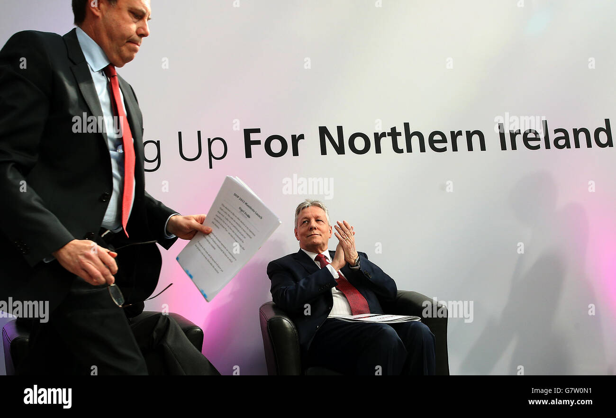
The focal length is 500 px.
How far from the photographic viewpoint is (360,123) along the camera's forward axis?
3.61m

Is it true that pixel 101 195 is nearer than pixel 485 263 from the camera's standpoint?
Yes

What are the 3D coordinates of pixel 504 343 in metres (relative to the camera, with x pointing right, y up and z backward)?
(1.42, -0.97, -3.62)

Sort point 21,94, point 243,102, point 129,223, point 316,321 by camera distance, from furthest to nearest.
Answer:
point 243,102 → point 316,321 → point 129,223 → point 21,94

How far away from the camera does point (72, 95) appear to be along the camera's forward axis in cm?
142

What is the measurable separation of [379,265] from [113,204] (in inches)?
93.6

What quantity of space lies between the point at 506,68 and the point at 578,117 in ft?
2.17

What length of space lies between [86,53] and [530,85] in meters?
3.26

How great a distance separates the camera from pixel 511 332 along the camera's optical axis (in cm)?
362

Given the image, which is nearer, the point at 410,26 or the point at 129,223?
the point at 129,223

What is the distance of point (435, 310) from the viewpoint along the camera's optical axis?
9.70 feet

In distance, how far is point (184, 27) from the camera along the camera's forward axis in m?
3.48

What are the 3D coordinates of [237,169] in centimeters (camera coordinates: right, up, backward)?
(-49, 27, -347)

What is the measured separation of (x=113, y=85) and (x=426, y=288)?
269cm

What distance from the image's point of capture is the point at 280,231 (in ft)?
11.6

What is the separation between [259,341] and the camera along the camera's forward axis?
346 cm

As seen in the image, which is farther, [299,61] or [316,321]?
[299,61]

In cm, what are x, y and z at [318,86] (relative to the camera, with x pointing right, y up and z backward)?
(7, 88, -360)

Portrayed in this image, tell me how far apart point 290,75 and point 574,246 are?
95.5 inches

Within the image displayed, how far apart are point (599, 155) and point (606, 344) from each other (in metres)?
1.39

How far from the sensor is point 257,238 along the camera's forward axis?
1.65 m

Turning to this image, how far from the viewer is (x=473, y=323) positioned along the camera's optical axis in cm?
362

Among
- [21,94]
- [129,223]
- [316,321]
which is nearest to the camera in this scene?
[21,94]
